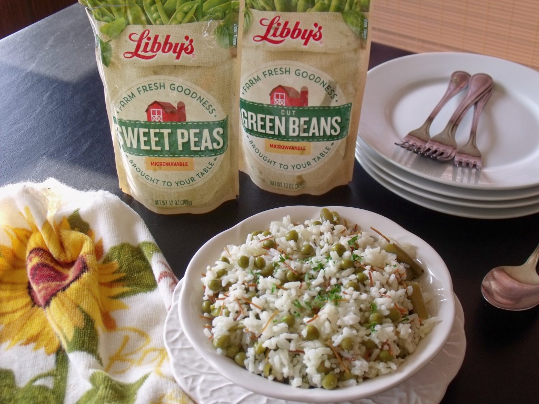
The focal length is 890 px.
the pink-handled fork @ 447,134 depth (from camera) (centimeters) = 102.8
